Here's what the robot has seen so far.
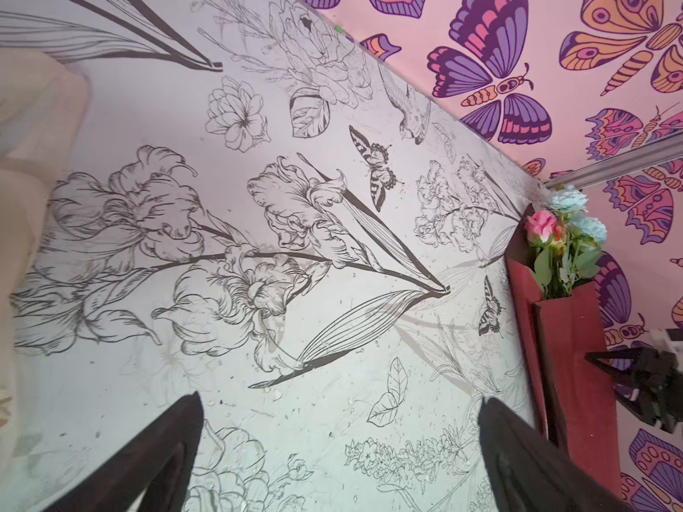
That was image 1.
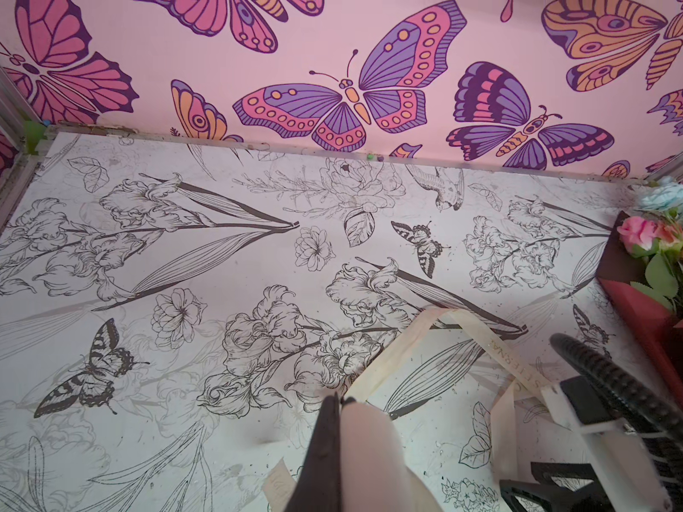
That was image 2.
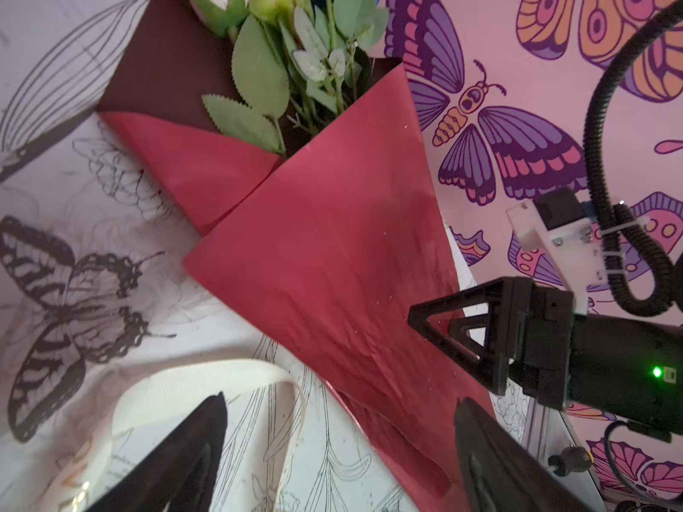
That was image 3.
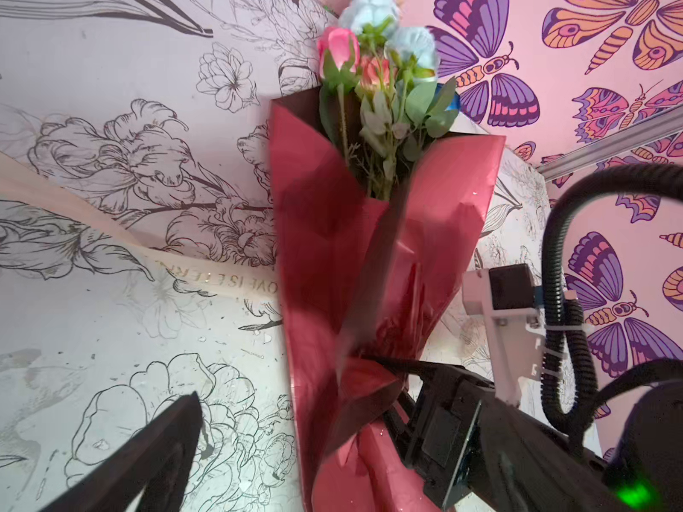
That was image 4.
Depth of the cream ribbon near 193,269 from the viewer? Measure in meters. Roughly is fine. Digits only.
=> 0.21
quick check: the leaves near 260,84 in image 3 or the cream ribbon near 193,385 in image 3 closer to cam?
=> cream ribbon
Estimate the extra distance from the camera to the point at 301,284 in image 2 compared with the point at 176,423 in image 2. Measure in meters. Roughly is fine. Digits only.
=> 0.09
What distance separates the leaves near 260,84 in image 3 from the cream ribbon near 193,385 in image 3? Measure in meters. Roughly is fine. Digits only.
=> 0.20
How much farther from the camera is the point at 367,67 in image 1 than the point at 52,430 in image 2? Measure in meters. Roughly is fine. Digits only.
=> 0.11
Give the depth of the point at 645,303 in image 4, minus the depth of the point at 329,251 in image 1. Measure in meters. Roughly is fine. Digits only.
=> 0.31
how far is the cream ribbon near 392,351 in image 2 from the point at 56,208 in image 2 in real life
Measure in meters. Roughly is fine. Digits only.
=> 0.44
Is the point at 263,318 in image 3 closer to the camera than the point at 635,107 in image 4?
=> yep
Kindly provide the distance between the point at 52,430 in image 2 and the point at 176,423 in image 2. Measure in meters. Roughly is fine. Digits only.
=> 0.10
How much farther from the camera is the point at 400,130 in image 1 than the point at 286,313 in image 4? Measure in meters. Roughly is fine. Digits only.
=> 0.14
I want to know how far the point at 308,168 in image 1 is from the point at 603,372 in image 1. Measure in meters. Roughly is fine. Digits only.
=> 0.60
